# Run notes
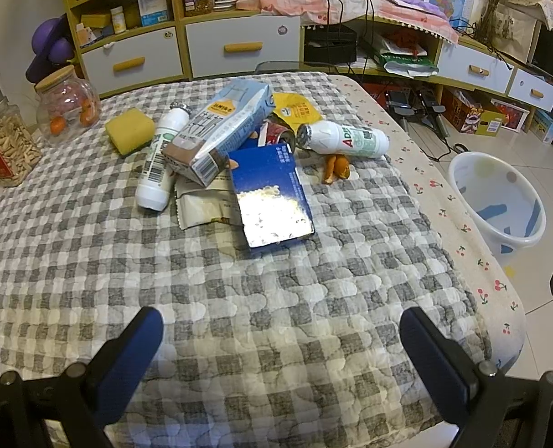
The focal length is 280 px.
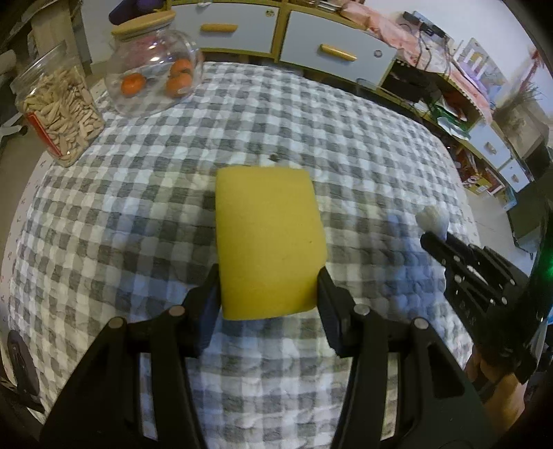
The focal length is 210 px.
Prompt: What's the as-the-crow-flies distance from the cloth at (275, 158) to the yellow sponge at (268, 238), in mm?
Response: 129 millimeters.

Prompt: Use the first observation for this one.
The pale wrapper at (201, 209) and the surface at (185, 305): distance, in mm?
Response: 93 millimeters.

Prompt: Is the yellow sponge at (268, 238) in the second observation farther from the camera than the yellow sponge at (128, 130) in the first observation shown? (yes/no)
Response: No.

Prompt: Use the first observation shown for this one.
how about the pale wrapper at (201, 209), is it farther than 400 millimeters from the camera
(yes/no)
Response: No.

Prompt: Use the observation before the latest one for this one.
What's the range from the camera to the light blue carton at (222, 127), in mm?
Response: 238 millimeters.

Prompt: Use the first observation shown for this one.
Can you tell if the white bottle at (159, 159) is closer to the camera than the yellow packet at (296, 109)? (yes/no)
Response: Yes.

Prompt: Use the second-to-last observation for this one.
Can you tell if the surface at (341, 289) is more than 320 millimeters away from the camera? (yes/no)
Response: No.

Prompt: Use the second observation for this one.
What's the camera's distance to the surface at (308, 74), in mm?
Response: 631 millimeters.

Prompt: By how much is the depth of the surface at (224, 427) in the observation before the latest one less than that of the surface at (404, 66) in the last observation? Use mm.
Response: 330 millimeters.

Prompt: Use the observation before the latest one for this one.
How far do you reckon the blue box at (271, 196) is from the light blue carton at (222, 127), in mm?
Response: 77 millimeters.

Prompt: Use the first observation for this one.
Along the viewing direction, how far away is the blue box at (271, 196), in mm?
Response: 232 millimeters.

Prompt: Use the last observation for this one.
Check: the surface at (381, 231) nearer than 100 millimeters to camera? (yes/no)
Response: No.

